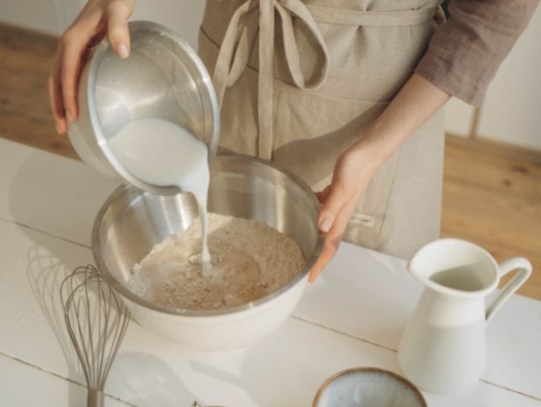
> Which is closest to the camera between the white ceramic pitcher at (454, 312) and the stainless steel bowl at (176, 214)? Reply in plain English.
Checking the white ceramic pitcher at (454, 312) against the stainless steel bowl at (176, 214), the one with less depth is the white ceramic pitcher.
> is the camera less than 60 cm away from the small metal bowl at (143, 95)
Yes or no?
no
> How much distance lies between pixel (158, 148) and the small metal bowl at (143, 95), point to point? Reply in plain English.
Straight-line distance, pixel (158, 148) to the small metal bowl at (143, 95): 6 cm.
